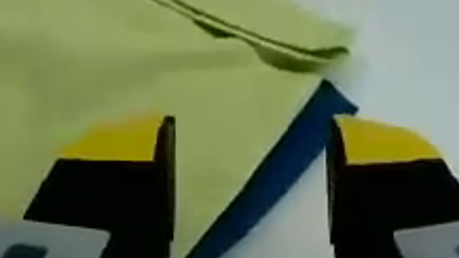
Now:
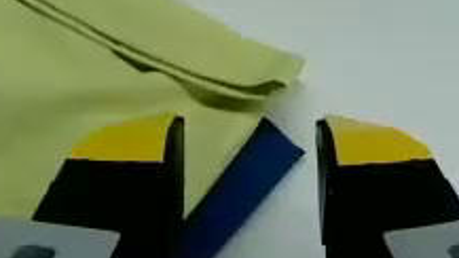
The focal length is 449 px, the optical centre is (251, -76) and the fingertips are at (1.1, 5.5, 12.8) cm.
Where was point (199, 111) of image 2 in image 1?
[268, 72]
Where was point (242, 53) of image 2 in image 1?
[307, 22]
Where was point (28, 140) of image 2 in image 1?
[105, 99]
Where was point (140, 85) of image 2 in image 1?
[217, 49]
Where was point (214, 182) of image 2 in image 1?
[278, 139]
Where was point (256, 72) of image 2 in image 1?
[320, 39]
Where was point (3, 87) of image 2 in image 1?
[80, 51]
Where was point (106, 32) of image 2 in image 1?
[185, 2]
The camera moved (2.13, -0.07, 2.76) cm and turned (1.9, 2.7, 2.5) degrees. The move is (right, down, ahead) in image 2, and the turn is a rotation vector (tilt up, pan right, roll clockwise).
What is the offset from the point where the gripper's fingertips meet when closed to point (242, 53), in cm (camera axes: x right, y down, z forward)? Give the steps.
In image 1: (307, 22)
Lens distortion: small
Corrected for the turn = (307, 22) rotated by (-1.9, -2.7, -2.5) degrees = (291, 35)
Shift in x = 291 − 242 = 49 px
Pixels from centre = 291 − 251 = 40 px
Depth = (focal length × move right − pixels from centre × move ahead) / shift = (449 × 2.13 − 40 × 2.76) / 49 = (956.37 − 110.4) / 49 = 845.97 / 49 = 17.3 cm
Right of the camera = (x − centre x) × depth / focal length = (242 − 251) × 17.3 / 449 = -0.3 cm
Down from the camera = (y − centre y) × depth / focal length = (53 − (-76)) × 17.3 / 449 = 5.0 cm
Offset = (right, down, depth) − fingertips = (-0.3, 5.0, 17.3) − (1.1, 5.5, 12.8) = (-1.4, -0.5, 4.5) cm
If I closed now, would that point be between the fingertips? no
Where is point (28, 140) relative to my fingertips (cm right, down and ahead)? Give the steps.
In image 1: (105, 99)
Lens distortion: too large to triangulate
Depth by eye ≈ 14.5 cm
Right of the camera ≈ -8.7 cm
Down from the camera ≈ 8.5 cm
Offset = (right, down, depth) − fingertips = (-8.7, 8.5, 14.5) − (1.1, 5.5, 12.8) = (-9.8, 3.0, 1.7) cm
If I closed now, would that point be between the fingertips? no
